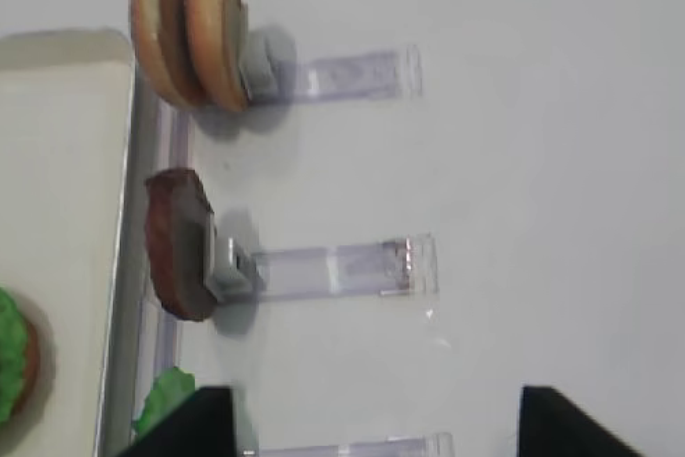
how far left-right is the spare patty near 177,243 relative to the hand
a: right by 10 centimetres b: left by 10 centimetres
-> b
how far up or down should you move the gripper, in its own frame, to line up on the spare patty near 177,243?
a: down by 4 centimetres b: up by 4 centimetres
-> a
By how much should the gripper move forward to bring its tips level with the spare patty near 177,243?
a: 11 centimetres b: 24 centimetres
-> b
